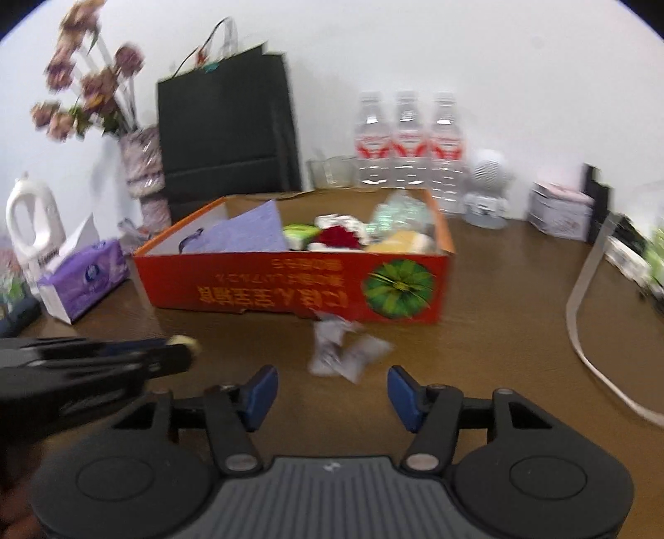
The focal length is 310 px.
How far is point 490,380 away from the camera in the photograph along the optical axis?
0.677ft

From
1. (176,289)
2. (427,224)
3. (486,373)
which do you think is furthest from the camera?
(427,224)

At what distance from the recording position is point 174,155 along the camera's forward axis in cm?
47.7

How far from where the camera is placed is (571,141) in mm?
393

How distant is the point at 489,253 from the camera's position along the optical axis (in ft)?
1.256

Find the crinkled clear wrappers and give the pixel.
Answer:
(345, 352)

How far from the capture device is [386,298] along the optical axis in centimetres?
25.8

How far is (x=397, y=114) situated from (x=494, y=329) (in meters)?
0.399

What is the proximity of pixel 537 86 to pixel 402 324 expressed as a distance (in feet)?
1.677

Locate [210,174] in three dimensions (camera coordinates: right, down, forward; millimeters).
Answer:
(-220, -222, 487)

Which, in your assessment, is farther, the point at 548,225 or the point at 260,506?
the point at 548,225

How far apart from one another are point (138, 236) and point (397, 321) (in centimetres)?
53.8

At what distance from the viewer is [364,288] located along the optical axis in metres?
0.256

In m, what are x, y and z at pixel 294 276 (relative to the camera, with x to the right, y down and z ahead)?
(-0.034, -0.019, 0.262)

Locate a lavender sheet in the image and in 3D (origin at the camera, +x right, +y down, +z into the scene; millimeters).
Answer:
[244,236], at (-116, -81, 384)

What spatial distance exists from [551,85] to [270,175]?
54.2 centimetres

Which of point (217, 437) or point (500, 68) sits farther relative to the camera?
point (500, 68)

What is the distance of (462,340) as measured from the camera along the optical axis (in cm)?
24.7

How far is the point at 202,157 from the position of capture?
18.68 inches
